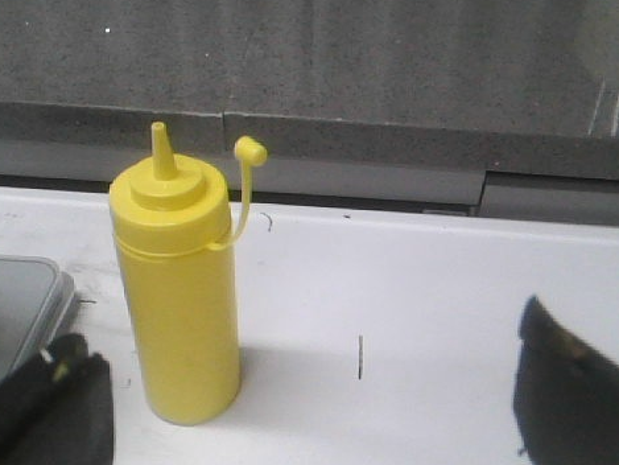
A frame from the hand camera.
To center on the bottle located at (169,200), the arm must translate left.
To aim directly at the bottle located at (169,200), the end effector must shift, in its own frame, down.
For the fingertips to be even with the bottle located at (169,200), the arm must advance 19.5 cm.
